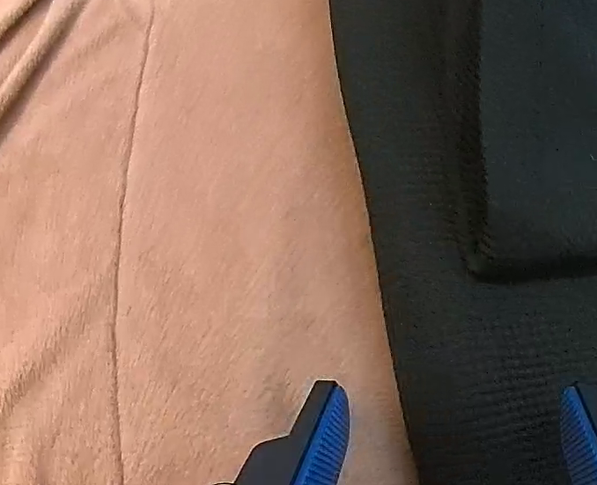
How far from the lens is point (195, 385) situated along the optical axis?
0.132m

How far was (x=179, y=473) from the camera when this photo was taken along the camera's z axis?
126 millimetres

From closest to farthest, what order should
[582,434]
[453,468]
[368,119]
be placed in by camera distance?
[582,434] → [453,468] → [368,119]

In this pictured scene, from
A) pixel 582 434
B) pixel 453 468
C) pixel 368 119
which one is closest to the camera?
pixel 582 434

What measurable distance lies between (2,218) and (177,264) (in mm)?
58

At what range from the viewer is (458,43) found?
12.6 centimetres

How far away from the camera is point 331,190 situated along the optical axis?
14.7 cm

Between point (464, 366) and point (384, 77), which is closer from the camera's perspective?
point (464, 366)

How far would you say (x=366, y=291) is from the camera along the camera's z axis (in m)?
0.140

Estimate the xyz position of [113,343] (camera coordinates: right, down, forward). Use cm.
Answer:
(-5.0, 2.5, 13.5)

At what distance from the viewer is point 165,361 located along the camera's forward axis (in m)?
0.134

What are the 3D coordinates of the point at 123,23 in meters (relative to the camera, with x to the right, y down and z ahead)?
(-0.061, -0.069, 0.161)

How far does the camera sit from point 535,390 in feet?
0.369

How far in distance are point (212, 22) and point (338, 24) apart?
0.041 meters

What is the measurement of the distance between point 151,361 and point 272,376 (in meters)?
0.032

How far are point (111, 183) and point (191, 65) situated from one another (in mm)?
42

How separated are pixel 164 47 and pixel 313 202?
0.069m

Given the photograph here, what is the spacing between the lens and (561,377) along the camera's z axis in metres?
0.113

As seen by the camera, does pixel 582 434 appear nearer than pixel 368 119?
Yes

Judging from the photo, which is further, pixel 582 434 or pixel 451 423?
pixel 451 423

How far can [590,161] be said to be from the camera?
123 millimetres

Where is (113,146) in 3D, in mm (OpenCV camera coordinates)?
(-55, -27, 150)
